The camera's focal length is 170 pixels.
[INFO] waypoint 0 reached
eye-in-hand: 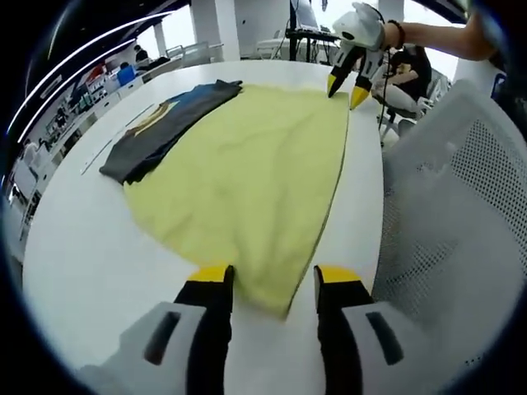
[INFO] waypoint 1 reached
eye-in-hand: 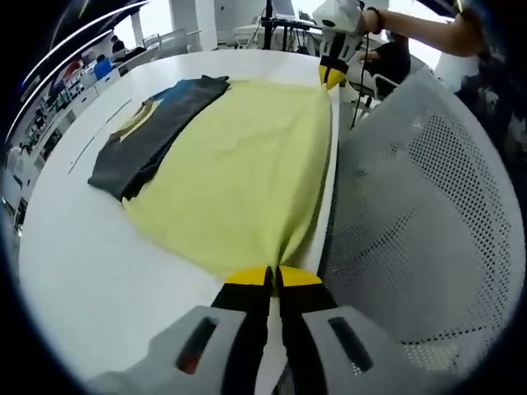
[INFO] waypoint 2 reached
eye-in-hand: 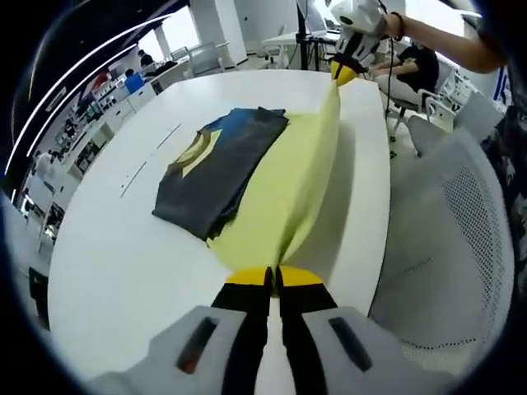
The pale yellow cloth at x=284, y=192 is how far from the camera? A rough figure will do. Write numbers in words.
Ten inches
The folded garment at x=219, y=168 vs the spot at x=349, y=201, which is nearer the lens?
The spot at x=349, y=201
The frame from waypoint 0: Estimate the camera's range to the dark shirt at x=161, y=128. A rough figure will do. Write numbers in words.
Ten inches
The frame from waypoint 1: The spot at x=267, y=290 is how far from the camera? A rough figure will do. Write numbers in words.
Three inches
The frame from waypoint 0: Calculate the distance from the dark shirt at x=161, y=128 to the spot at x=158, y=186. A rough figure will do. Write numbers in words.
Six inches
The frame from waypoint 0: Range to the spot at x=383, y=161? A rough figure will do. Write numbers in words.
Eight inches
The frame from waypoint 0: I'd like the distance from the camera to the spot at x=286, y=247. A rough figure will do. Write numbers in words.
Five inches
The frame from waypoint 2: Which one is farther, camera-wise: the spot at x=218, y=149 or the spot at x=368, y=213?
The spot at x=218, y=149
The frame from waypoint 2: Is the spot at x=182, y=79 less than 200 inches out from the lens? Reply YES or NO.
YES
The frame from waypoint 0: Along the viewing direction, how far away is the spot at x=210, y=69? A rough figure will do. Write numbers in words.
Twenty-one inches
